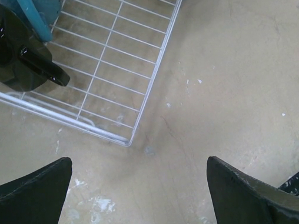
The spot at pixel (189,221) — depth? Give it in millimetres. 364 millimetres
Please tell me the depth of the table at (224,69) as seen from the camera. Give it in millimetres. 416 millimetres
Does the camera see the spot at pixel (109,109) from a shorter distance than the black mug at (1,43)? No
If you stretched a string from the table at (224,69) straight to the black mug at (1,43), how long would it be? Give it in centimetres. 33.9 centimetres
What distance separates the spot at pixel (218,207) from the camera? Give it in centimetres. 12.1 centimetres
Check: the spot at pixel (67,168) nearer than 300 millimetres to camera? Yes
